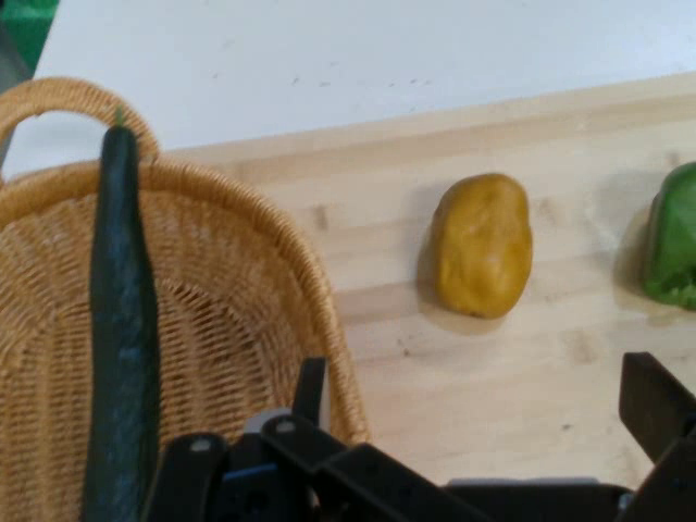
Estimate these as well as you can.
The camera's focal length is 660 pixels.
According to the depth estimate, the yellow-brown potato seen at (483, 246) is 378 mm from the camera.
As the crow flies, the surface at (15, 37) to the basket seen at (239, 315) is 535 mm.
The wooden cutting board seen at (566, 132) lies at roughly 486 mm from the camera.
